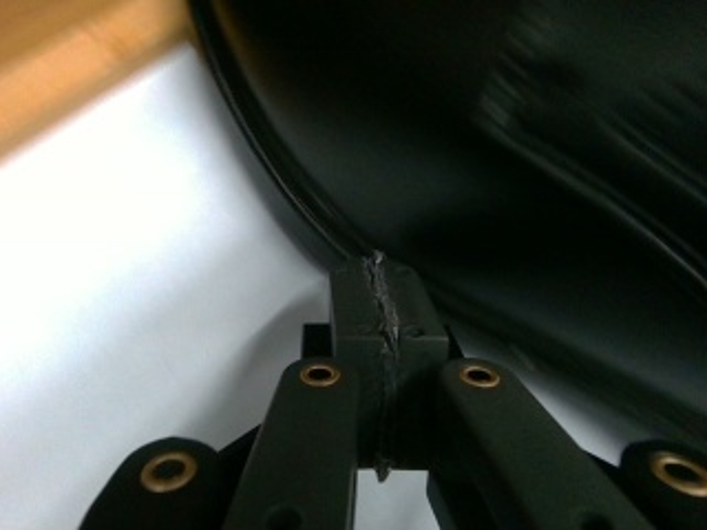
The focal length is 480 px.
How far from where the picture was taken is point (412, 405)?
0.079 meters

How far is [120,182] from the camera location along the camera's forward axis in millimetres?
138

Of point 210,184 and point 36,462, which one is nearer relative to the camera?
point 36,462

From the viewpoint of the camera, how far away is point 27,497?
105mm

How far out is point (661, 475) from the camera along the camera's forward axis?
5.8 centimetres

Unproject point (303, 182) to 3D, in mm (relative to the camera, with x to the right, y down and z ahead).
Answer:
(-13, -22, 127)

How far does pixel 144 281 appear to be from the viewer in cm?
12.7

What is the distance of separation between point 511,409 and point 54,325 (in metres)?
0.113

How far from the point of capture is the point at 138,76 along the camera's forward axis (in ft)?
0.497

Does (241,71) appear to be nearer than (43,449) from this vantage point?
No

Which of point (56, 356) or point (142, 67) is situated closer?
point (56, 356)

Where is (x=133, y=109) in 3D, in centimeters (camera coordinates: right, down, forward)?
(-7.0, -5.0, 14.9)

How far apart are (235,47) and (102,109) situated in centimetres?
4.7

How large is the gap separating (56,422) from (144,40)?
116 mm

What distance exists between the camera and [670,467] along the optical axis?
0.060 metres

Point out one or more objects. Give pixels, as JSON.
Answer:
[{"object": "shoe", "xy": [575, 166]}]

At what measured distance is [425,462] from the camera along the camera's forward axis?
0.080 m
